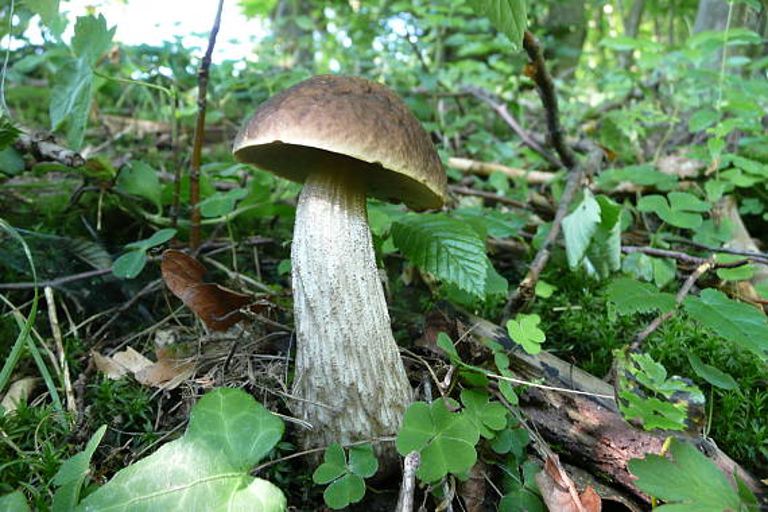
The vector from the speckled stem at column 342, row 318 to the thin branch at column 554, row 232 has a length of 0.15 metres.
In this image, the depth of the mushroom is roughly 0.25 metres.
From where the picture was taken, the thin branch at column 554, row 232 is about 0.34 metres away.
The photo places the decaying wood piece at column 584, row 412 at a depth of 0.25 metres.
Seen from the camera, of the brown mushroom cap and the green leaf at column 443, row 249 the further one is the green leaf.
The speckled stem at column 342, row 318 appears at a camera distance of 0.24 metres.
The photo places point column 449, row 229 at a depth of 0.28 metres.
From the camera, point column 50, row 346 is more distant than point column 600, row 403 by 0.04 metres.
